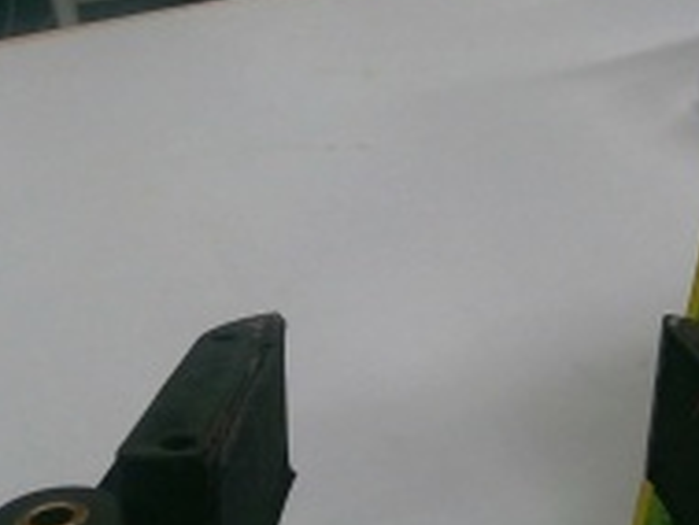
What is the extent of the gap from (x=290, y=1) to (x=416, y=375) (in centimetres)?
30.2

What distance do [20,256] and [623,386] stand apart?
8.12 inches

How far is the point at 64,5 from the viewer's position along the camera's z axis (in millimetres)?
1611

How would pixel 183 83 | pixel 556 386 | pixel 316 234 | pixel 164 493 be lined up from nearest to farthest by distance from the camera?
pixel 164 493 → pixel 556 386 → pixel 316 234 → pixel 183 83

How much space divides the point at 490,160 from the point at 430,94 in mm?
63

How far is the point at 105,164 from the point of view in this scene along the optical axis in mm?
335

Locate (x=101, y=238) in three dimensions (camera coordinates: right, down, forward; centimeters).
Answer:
(-8.8, -0.8, 29.4)

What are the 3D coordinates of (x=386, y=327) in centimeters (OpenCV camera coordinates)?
(1.2, 2.1, 25.2)

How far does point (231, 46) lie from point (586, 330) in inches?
10.11

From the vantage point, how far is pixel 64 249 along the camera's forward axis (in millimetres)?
290

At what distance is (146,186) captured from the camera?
321 millimetres

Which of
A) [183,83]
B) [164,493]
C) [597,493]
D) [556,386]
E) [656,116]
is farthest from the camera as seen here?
[183,83]

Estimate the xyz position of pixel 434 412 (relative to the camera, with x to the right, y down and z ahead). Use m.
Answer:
(0.024, 0.042, 0.224)

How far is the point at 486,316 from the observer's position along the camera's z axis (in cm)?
25.5

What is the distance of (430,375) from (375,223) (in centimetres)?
8.0

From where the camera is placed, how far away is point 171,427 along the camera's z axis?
0.253 feet

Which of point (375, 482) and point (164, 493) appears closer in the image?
point (164, 493)

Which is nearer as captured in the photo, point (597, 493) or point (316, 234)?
point (597, 493)

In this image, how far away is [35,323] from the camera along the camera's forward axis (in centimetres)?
25.9

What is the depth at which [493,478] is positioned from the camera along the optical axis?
204 mm

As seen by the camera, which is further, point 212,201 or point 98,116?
point 98,116

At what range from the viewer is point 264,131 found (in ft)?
1.161

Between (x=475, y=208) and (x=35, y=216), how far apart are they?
16.3cm
